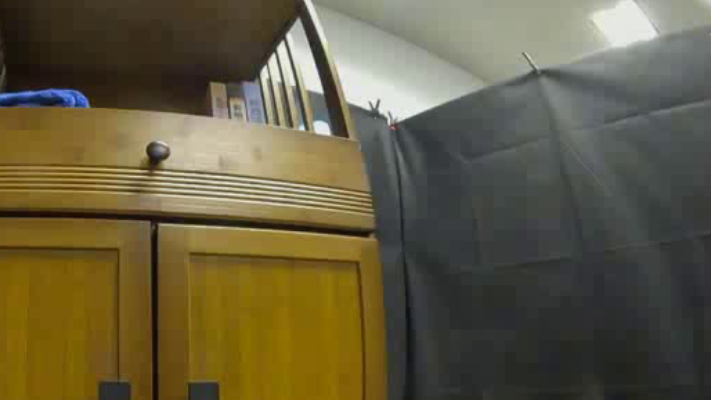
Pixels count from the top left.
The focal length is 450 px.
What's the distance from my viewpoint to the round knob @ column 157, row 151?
41.3 centimeters.

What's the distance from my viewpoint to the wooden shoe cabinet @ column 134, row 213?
38.8 centimeters.

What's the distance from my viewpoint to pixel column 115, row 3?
65.1 centimeters.

